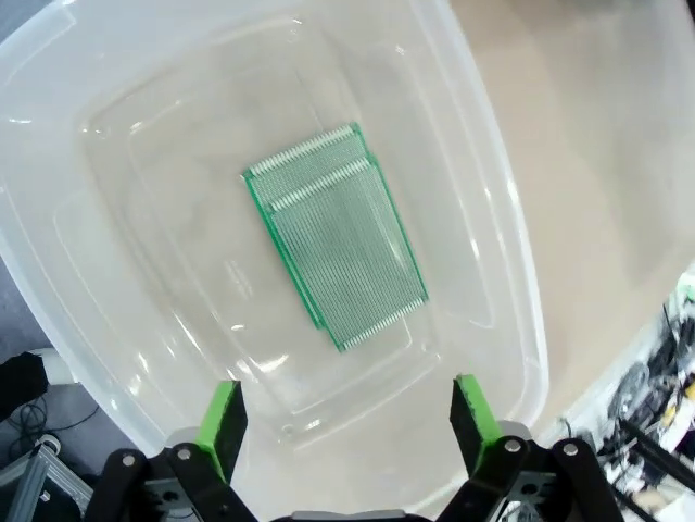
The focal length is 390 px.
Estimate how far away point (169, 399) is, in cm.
25.0
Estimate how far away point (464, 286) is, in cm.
25.8
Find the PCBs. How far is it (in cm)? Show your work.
Position in the image: (335, 233)
Endpoints: (285, 264), (396, 211)
Size in the image = sqrt((396 - 285)^2 + (264 - 211)^2) = 123 px
True size ≈ 8.4 cm
Depth = focal length * true size / size in the image = 390 * 8.4 / 123 = 26.6 cm
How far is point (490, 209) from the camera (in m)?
0.19
